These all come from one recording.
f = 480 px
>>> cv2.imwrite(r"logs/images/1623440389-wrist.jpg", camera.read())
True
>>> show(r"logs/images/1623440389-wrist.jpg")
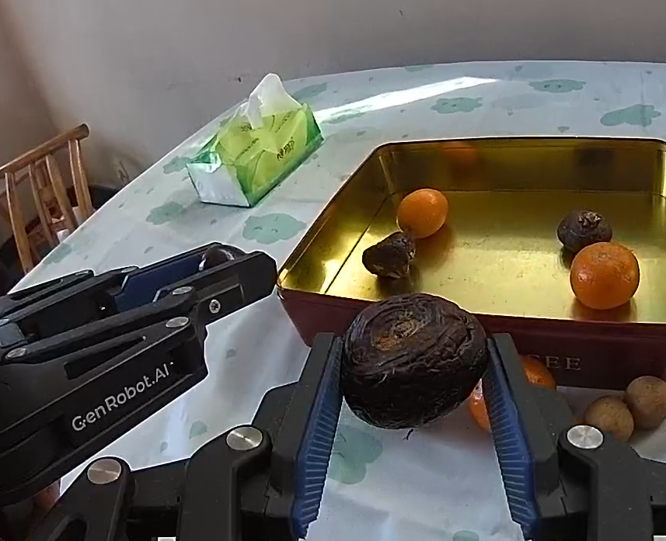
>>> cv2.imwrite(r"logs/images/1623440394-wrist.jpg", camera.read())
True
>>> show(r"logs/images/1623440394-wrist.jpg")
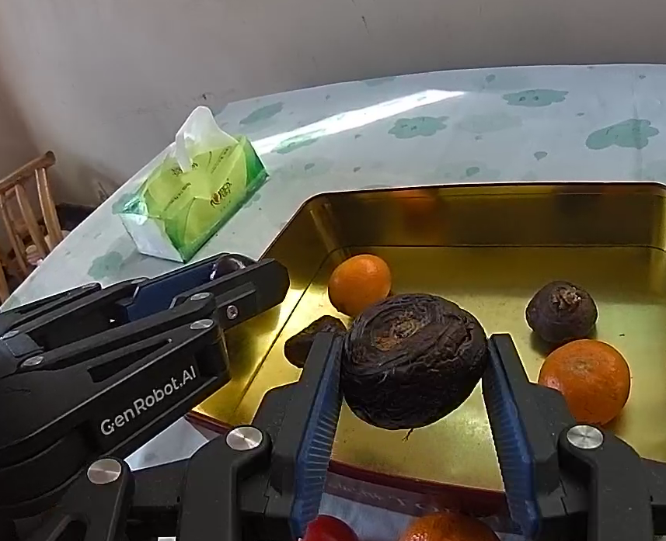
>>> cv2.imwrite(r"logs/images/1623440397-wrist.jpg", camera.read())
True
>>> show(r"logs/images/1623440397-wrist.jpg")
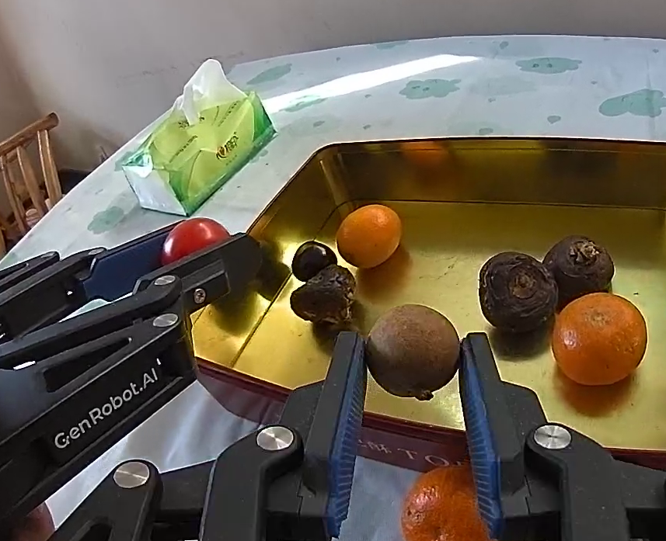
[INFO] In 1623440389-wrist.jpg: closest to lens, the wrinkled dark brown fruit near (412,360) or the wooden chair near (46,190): The wrinkled dark brown fruit
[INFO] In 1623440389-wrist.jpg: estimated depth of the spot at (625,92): 16.7 inches
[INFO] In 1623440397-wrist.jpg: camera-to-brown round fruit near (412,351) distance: 4.4 inches
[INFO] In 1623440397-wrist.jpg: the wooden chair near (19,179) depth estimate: 45.7 inches
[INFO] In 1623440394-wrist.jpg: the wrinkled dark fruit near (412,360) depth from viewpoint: 4.2 inches
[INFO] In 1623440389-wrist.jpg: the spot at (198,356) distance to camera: 5.4 inches
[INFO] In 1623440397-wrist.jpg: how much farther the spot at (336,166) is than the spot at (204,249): 6.1 inches
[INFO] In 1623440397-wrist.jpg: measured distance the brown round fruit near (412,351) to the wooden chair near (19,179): 56.6 inches
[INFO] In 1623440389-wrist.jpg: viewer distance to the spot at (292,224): 17.1 inches
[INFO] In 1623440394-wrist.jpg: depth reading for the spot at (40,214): 46.0 inches
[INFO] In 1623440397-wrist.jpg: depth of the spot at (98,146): 74.2 inches
